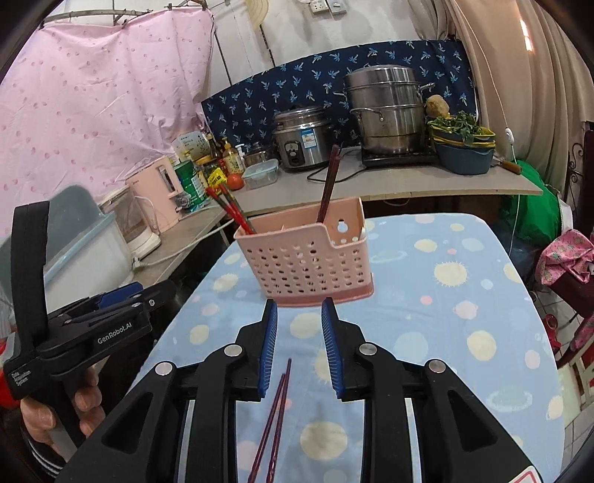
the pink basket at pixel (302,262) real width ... 7.0 inches
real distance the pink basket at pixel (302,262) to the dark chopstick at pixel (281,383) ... 6.7 inches
